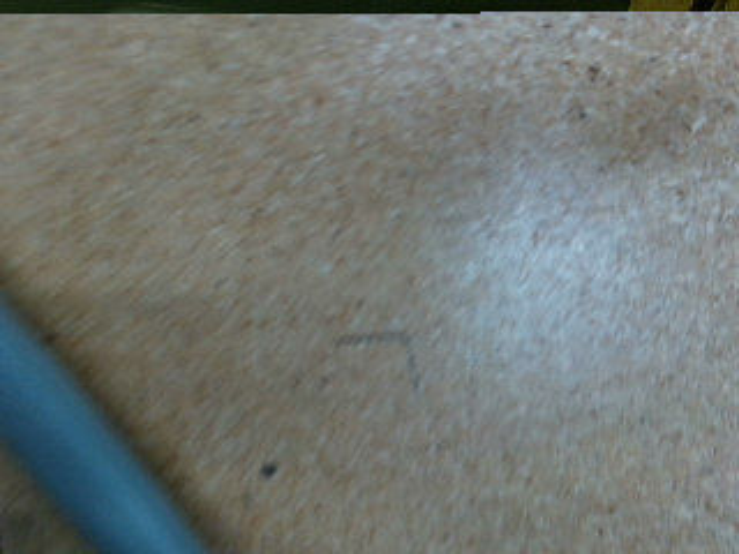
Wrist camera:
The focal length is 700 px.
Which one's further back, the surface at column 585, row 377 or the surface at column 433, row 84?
The surface at column 585, row 377.
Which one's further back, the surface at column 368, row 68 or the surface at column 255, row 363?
The surface at column 255, row 363.
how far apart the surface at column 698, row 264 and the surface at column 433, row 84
Roughly 6.5 cm.
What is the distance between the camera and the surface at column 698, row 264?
Roughly 14.4 cm.
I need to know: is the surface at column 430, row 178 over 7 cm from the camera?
Yes.
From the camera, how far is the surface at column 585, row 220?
Roughly 14.3 cm.
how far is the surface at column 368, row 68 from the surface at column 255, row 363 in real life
Roughly 7.1 cm.
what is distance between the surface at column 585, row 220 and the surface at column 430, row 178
Roughly 3.2 cm.
